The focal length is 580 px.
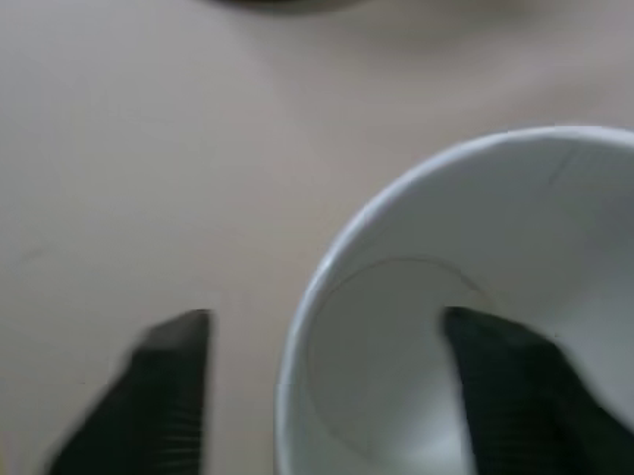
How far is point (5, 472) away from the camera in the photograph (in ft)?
0.485

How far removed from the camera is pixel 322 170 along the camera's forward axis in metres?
0.169

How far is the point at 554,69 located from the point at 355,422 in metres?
0.118

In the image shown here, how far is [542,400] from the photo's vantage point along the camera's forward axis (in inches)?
2.84

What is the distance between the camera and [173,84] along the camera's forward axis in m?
0.166

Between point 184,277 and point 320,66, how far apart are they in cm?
7.3

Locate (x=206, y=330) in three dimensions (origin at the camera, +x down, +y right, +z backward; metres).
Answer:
(0.016, -0.018, -0.095)

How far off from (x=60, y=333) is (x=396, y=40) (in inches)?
5.03

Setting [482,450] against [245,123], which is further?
[245,123]

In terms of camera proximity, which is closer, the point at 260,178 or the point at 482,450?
the point at 482,450

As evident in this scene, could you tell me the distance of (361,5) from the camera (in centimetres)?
17.6

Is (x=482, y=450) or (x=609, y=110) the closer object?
(x=482, y=450)

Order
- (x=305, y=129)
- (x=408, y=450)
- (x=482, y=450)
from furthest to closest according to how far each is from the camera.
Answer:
1. (x=305, y=129)
2. (x=408, y=450)
3. (x=482, y=450)

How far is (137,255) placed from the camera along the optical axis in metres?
0.159

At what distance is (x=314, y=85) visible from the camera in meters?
0.172

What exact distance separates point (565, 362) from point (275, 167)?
0.105 m

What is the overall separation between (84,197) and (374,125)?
0.280 feet

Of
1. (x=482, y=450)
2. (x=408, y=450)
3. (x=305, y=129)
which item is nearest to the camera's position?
(x=482, y=450)

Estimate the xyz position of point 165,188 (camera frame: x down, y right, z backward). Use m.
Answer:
(-0.014, -0.043, -0.163)

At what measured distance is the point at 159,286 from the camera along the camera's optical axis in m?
0.159

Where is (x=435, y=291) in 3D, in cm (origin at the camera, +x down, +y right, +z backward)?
(1.4, 3.0, -15.1)

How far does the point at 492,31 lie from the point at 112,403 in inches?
6.13

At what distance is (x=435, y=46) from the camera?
0.580 ft
